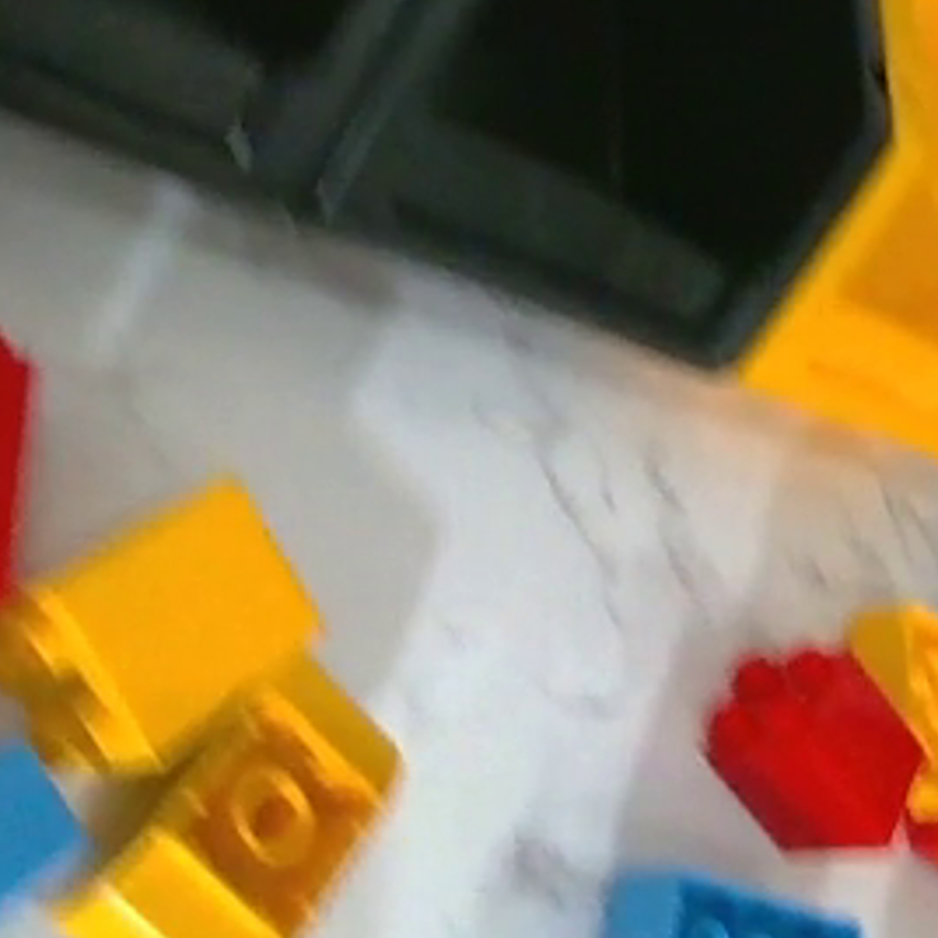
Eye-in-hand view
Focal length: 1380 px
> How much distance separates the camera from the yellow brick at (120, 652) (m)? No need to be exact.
It's 0.21 metres away.
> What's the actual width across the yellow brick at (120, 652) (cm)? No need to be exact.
My estimate is 3 centimetres.
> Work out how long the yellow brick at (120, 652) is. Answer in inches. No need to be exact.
It measures roughly 2 inches.
